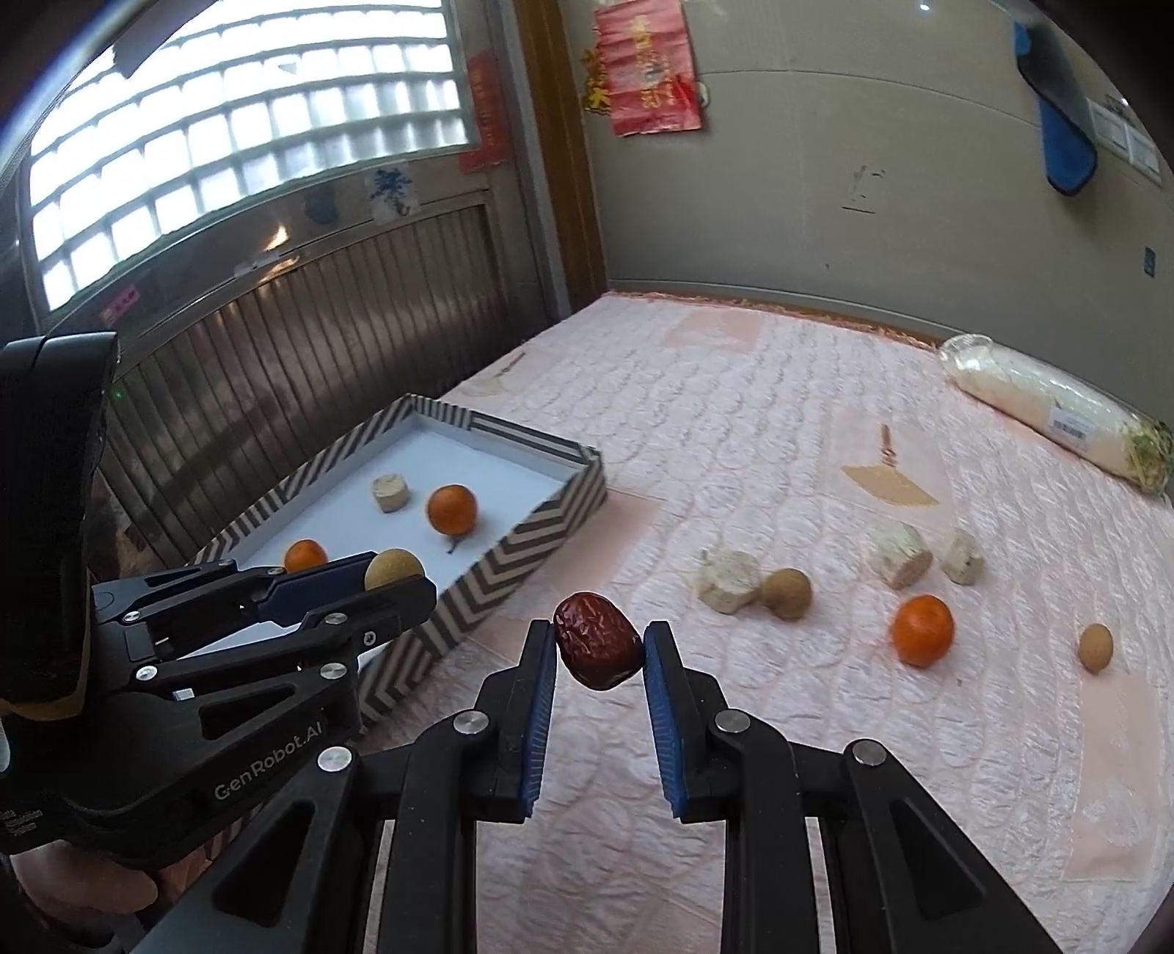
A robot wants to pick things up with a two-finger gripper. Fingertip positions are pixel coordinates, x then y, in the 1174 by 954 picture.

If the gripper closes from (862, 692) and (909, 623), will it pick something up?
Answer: No

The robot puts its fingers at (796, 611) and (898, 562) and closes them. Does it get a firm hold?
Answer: No

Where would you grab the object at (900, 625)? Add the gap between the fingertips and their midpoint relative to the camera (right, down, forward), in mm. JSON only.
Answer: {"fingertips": [[877, 608], [954, 674]], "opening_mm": 56, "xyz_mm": [160, 59, 174]}

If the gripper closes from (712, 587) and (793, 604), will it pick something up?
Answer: No

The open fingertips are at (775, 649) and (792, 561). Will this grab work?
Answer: Yes

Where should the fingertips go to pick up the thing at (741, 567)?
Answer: [[745, 629], [758, 556]]

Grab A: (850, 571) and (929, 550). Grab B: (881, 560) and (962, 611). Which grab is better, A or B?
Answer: A

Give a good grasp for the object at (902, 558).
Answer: [[858, 539], [939, 586]]

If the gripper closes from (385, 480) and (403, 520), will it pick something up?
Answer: Yes

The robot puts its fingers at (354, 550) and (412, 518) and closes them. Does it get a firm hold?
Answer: No

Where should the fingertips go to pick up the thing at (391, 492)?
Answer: [[367, 513], [420, 484]]

